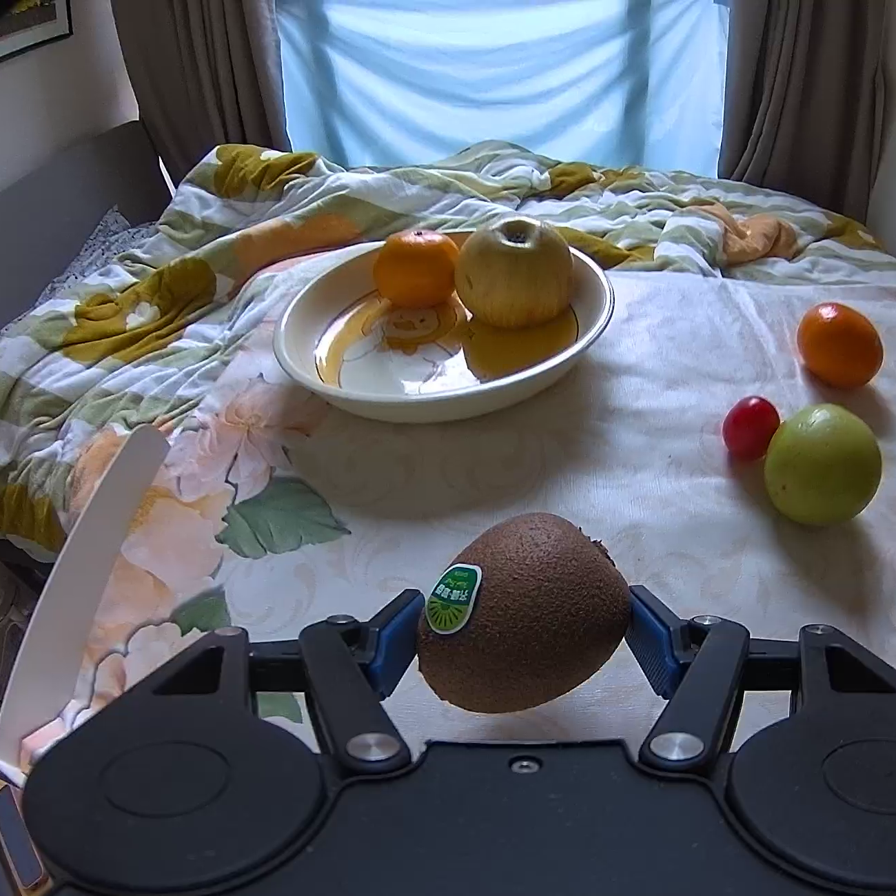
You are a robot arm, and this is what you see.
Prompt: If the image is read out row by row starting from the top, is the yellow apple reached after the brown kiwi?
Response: no

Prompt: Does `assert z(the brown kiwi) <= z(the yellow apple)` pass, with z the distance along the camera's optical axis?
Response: yes

